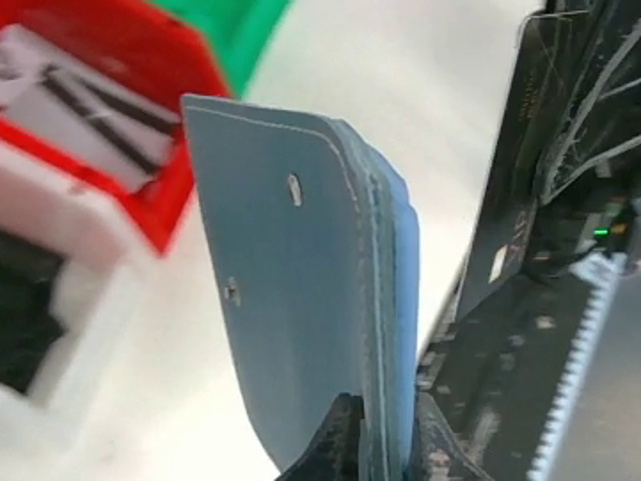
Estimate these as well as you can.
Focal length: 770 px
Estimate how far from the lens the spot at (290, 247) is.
15.8 cm
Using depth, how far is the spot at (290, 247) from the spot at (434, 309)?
41.6 cm
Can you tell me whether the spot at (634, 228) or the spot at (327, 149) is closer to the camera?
the spot at (327, 149)
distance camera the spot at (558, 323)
60.1 cm
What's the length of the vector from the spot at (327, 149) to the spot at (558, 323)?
51.1 cm
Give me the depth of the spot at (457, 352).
55.4 cm
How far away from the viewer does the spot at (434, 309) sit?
56.1 cm
